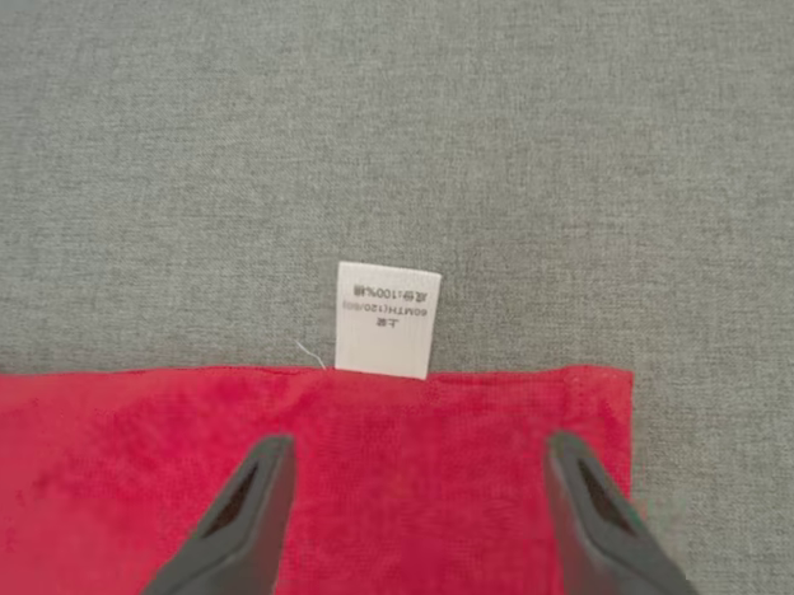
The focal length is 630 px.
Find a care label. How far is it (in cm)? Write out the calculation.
Pixel: (386, 319)
Edge pixels: (336, 314), (433, 326)
Apparent span = sqrt((433 - 336)^2 + (326 - 314)^2) = 98 px
True span ≈ 2.5 cm
Distance from the camera = focal length * true span / apparent span = 630 * 2.5 / 98 = 16.1 cm
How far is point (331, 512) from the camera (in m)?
0.167
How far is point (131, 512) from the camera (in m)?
0.167
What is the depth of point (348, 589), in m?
0.164
